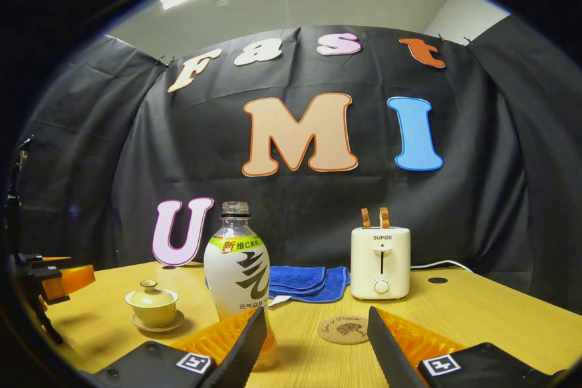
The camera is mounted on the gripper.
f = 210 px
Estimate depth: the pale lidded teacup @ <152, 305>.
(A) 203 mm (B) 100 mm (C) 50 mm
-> (A) 203 mm
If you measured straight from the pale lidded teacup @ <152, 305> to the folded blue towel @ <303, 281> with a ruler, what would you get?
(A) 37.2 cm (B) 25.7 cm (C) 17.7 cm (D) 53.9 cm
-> (A) 37.2 cm
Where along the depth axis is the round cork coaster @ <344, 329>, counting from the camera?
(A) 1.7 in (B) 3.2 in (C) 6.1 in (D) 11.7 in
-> (D) 11.7 in
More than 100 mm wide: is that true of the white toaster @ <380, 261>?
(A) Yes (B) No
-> (A) Yes
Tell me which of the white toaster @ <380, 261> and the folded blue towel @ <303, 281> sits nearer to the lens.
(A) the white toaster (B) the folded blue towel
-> (A) the white toaster
